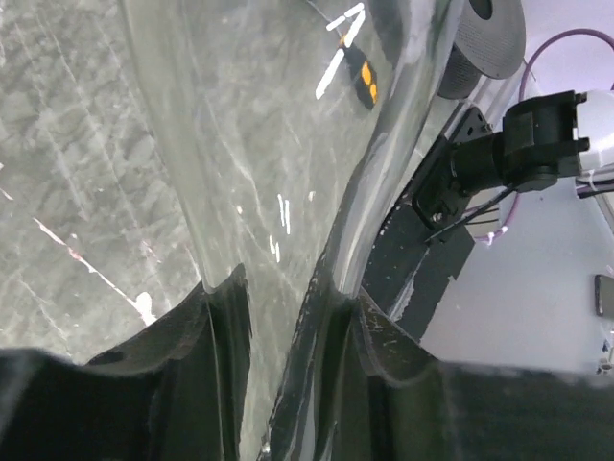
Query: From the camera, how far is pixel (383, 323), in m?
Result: about 0.097 meters
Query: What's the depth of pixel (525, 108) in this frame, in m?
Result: about 0.424 meters
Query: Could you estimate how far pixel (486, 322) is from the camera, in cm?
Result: about 52.4 centimeters
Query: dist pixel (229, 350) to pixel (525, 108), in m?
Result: about 0.423 meters
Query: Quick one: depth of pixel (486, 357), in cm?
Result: about 51.5 centimeters
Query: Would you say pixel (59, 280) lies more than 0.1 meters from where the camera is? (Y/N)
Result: Y
